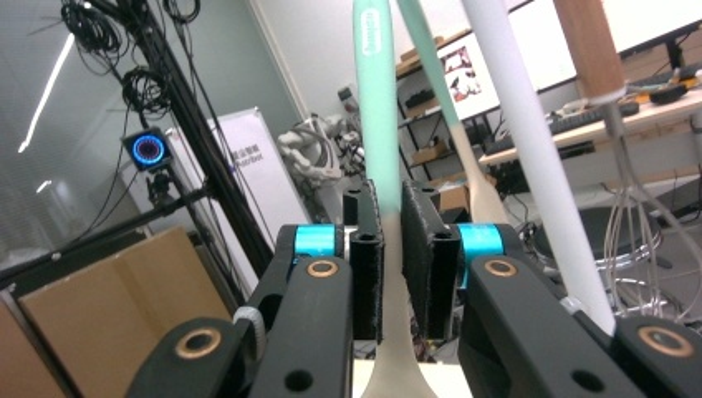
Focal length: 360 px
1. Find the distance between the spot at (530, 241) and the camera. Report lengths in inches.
It's about 76.2 inches away.
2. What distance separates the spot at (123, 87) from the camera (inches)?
It's 50.0 inches away.
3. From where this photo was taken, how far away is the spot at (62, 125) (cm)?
It's about 230.9 centimeters away.
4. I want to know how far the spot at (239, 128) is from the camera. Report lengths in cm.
It's about 235.7 centimeters away.
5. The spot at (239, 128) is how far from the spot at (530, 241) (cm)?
Looks like 188.3 centimeters.
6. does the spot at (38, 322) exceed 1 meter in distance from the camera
Yes.
